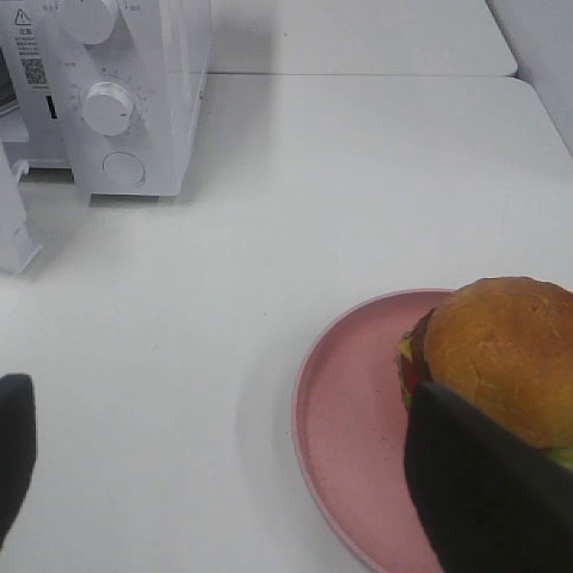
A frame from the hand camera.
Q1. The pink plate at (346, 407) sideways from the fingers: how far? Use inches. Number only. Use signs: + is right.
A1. 3.1

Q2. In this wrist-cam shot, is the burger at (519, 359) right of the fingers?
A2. yes

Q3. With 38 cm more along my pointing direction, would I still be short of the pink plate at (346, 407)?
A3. no

